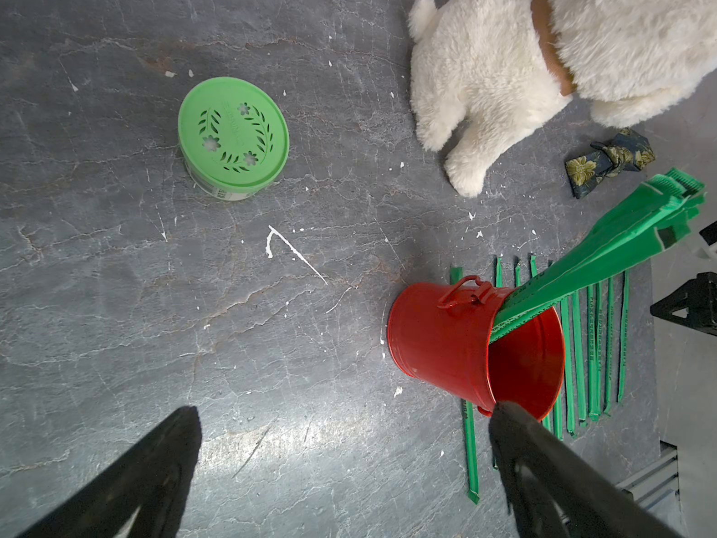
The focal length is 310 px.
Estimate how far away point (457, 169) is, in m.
0.326
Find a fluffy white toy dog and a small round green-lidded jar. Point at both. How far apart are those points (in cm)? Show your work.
Fluffy white toy dog: pixel (640, 43), depth ≈ 20.6 cm
Small round green-lidded jar: pixel (233, 134), depth ≈ 19.4 cm
Gap in the image plane ≈ 27.7 cm
Depth gap = 20.6 − 19.4 = 1.2 cm
Distance = √(gap in the image plane² + depth gap²) = √(27.7² + 1.2²) = 27.7 cm
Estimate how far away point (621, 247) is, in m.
0.150
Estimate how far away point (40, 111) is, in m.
0.189
